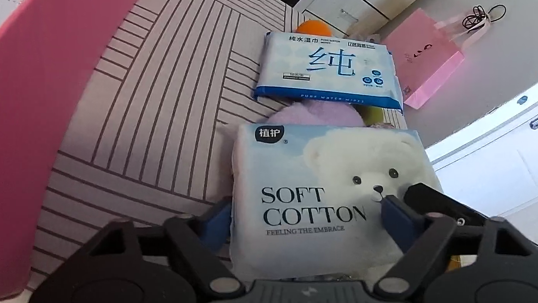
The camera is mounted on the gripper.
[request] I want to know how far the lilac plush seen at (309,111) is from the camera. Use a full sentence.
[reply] From the lens, the lilac plush seen at (309,111) is about 22 cm away.
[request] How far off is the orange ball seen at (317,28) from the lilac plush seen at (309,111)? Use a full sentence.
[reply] Taking depth into account, the lilac plush seen at (309,111) and the orange ball seen at (317,28) are 12 cm apart.
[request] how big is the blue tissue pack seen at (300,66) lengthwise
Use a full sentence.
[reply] The actual length of the blue tissue pack seen at (300,66) is close to 12 cm.
